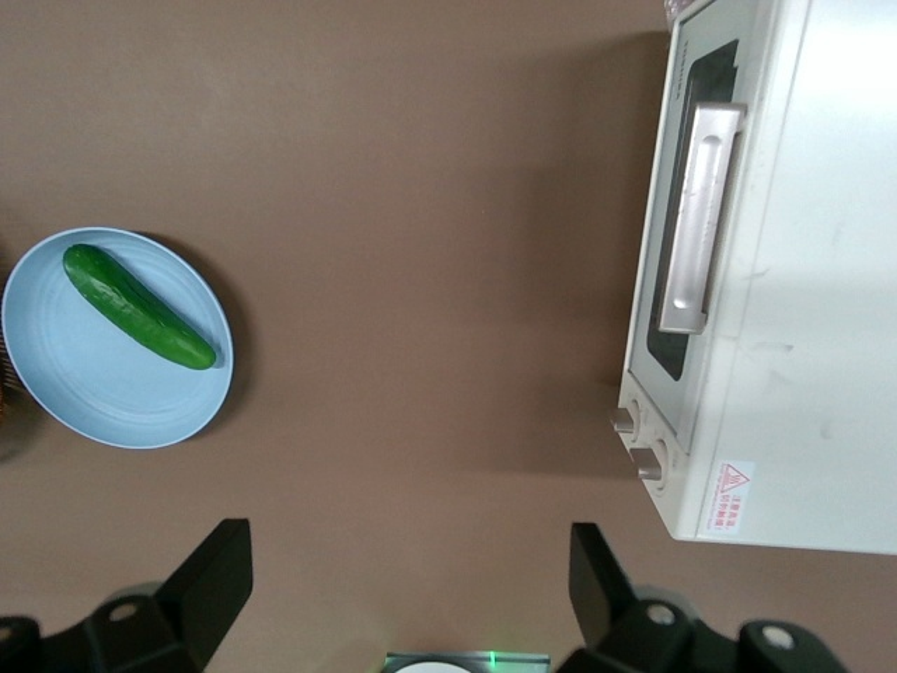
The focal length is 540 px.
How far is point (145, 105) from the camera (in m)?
0.485
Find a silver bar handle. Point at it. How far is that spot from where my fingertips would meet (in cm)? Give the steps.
Where the fingertips would meet: at (420, 523), depth ≈ 15.5 cm
Silver bar handle: at (715, 126), depth ≈ 30.2 cm
Forward = object depth − fingertip depth = 30.2 − 15.5 = 14.7 cm
Right of the fingertips ≈ 15.7 cm
Down from the fingertips ≈ -17.2 cm
Total distance = √(forward² + right² + down²) = √(14.7² + 15.7² + (-17.2)²) = 27.5 cm
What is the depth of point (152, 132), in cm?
49.1
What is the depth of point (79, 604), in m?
0.650
